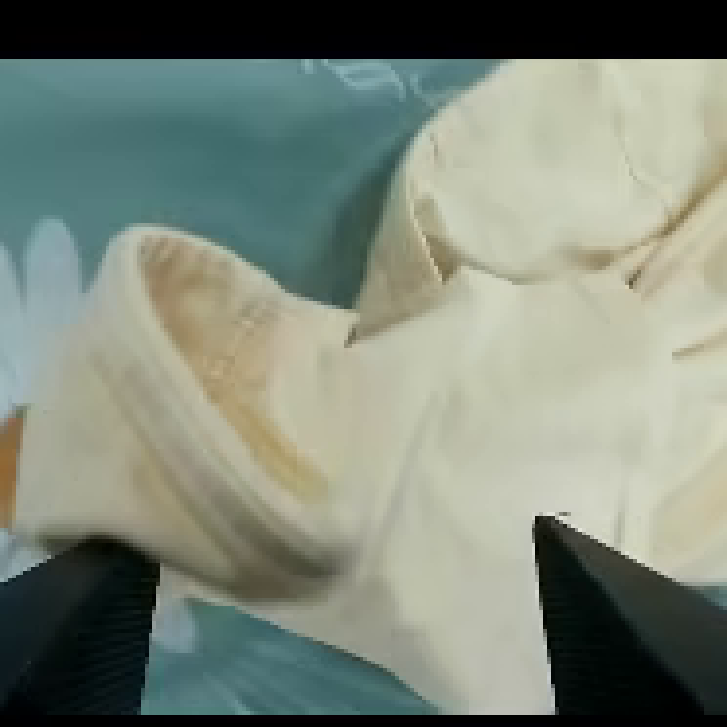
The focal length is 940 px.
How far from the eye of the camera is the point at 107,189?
233 millimetres

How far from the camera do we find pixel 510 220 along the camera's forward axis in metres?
0.32

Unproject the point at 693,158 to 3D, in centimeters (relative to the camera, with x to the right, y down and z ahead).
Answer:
(13.4, -8.3, 38.5)

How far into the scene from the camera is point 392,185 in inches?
11.38

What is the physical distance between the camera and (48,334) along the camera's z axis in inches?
8.92

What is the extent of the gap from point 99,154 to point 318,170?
66 millimetres

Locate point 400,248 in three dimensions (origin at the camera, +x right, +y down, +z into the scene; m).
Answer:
(0.011, -0.035, 0.289)

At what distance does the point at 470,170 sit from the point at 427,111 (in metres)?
0.03

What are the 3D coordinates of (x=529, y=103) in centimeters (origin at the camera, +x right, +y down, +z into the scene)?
(5.7, -8.9, 32.5)

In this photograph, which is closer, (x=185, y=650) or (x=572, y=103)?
(x=185, y=650)

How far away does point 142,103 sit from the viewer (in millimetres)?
237

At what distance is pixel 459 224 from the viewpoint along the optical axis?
307 millimetres

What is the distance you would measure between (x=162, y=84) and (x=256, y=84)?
0.03m

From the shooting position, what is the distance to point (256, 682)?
0.27 m

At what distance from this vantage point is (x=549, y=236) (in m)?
0.33

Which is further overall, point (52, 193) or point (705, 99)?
point (705, 99)

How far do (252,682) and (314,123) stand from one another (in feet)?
0.53

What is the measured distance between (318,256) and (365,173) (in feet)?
0.10

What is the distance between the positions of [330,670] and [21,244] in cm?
15.5

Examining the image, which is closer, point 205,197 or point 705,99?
point 205,197

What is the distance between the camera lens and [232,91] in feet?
0.83
